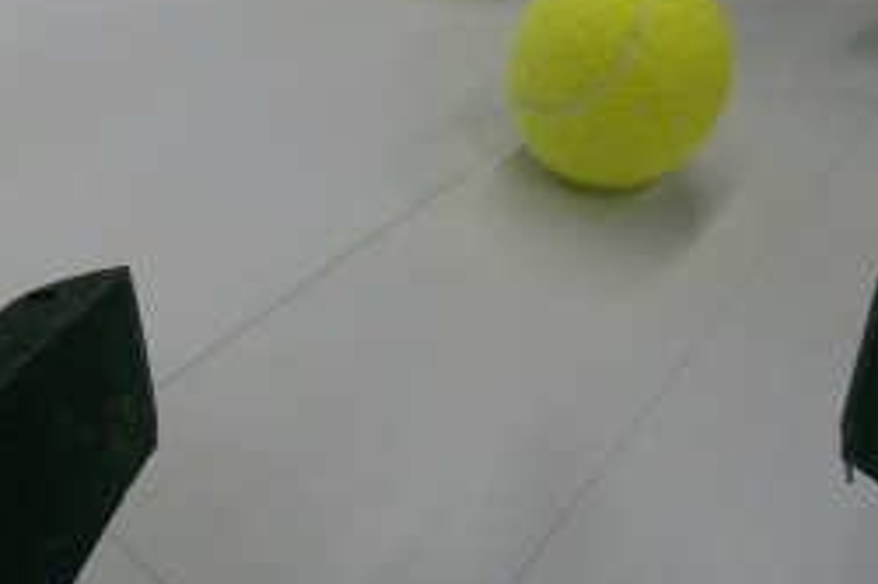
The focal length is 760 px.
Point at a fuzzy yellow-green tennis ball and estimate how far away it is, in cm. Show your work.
Location: (624, 50)
Endpoints: (511, 51), (725, 87)
Size in the image = √((725 − 511)² + (87 − 51)²) = 217 px
True size ≈ 6.1 cm
Depth = focal length × true size ÷ size in the image = 760 × 6.1 ÷ 217 = 21.4 cm
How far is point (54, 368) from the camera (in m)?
0.075
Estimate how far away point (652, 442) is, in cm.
17.4
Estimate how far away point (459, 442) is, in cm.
16.9
